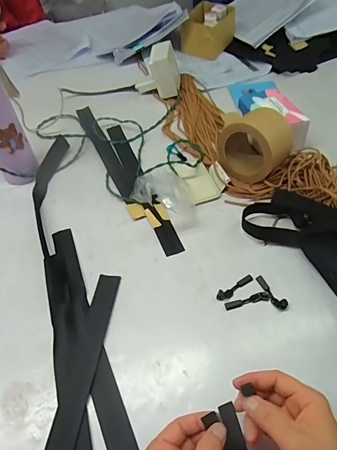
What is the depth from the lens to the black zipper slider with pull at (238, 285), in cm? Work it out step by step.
Edge pixels: (216, 298), (253, 278)
True size parallel to the image plane ~ 5.9 cm
Apparent size = sqrt((253 - 216)**2 + (298 - 278)**2) = 42 px
Focal length ~ 340 px
Depth = focal length * true size / apparent size = 340 * 5.9 / 42 = 47.8 cm
